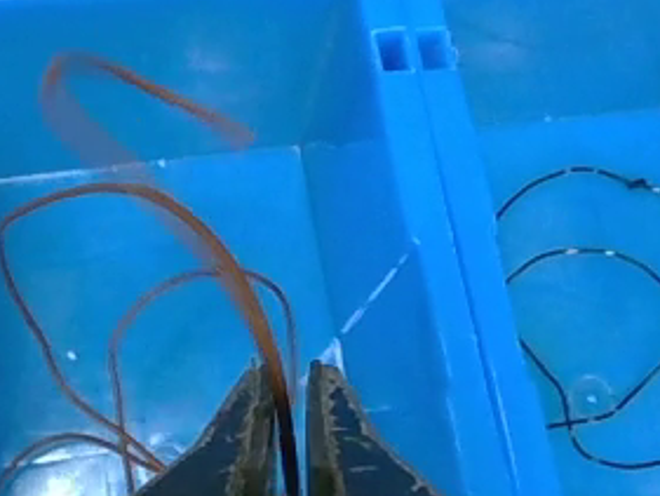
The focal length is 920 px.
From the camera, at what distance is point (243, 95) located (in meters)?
0.298

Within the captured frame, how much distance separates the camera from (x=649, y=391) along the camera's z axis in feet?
1.106

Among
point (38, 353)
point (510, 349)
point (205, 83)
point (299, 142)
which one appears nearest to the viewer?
point (510, 349)

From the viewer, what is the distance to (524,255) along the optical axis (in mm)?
347

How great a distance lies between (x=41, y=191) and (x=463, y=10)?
15.9cm

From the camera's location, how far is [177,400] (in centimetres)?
31.1

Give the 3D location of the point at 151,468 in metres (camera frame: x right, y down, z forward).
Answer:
(-0.059, 0.074, 0.303)

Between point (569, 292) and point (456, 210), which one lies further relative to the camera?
point (569, 292)

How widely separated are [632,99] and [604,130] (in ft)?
0.051

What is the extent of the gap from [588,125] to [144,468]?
213 millimetres

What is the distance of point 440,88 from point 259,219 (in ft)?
0.369

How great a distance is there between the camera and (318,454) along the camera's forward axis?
11.0 cm

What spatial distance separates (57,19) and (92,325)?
0.114 metres

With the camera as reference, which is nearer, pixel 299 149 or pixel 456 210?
pixel 456 210

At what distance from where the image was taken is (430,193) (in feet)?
0.752

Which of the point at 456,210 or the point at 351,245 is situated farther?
the point at 351,245

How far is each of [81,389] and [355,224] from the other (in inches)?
4.37

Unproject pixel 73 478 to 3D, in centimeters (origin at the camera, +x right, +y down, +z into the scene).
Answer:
(-8.4, 7.6, 29.8)

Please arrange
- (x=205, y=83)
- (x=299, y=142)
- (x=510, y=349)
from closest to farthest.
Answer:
1. (x=510, y=349)
2. (x=205, y=83)
3. (x=299, y=142)

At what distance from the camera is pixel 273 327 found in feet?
1.058

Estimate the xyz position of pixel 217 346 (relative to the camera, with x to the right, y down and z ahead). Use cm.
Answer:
(-3.9, 3.4, 31.9)

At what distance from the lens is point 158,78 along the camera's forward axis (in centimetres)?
27.9

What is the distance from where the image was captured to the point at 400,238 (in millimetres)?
233
